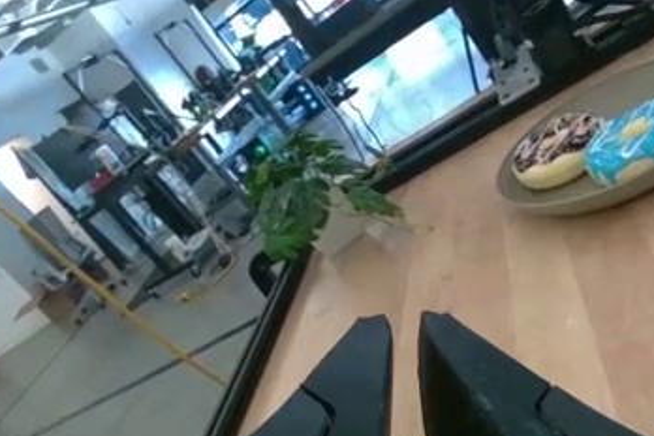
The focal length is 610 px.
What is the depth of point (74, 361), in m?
3.902
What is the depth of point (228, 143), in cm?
386.8
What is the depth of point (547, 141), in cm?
50.2
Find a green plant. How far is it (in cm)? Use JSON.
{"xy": [305, 171], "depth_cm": 64.4}
